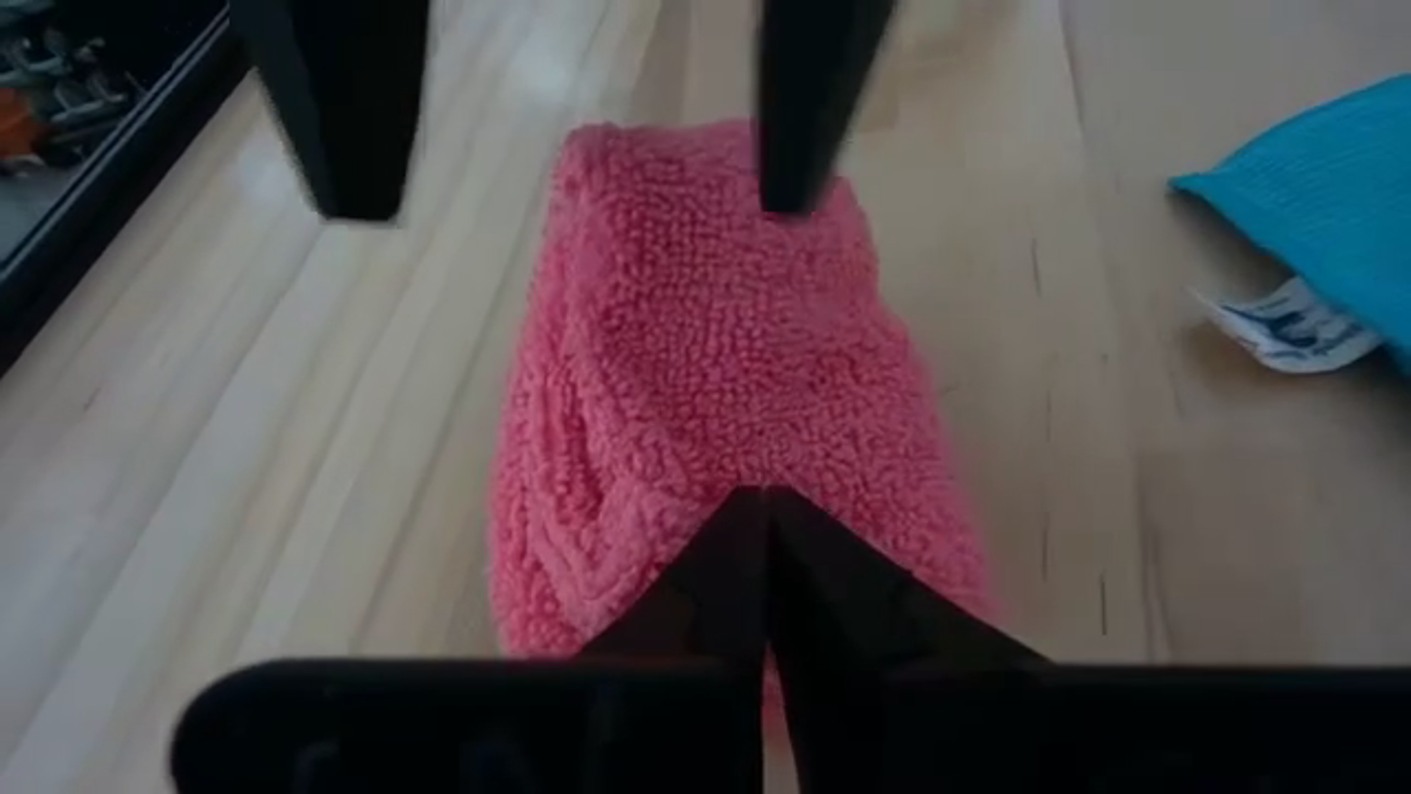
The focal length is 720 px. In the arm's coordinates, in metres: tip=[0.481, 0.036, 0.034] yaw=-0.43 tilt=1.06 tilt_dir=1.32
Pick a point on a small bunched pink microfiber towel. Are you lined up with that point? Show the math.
Small bunched pink microfiber towel: at (706, 420)
Spot straight below the gripper: (820, 616)
Error right in the image: about -0.009 m
Error up in the image: about 0.018 m
Image right, in the arm's axes = (cos(yaw), sin(yaw)) = (cos(-0.43), sin(-0.43)) = (0.909, -0.417)
Image up, in the arm's axes = (-sin(yaw), cos(yaw)) = (0.417, 0.909)
Move = error right * image right + error up * image up = -0.009 * (0.909, -0.417) + 0.018 * (0.417, 0.909) = (-0.001, 0.020) m
New position = tip + move = (0.481, 0.036) + (-0.001, 0.020) = (0.480, 0.056) m
Distance to move = sqrt((-0.001)^2 + 0.020^2) = 0.02002 m
Lined up (within 0.02 m)? 0.02002 >= 0.02, so no
